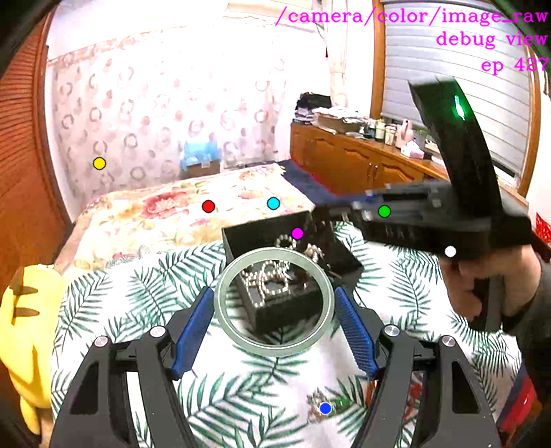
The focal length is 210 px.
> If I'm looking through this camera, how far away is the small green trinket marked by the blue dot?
Around 14.2 centimetres.
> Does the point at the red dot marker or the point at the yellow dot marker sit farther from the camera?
The point at the yellow dot marker.
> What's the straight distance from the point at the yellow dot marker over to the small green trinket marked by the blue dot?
Roughly 221.4 centimetres.
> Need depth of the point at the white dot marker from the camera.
The camera is 8.4 centimetres from the point at the white dot marker.
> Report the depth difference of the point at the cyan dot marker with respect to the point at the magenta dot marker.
By about 71.4 centimetres.
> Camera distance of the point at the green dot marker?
It's roughly 12.1 centimetres from the lens.
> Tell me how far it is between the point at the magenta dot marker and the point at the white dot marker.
About 23.7 centimetres apart.
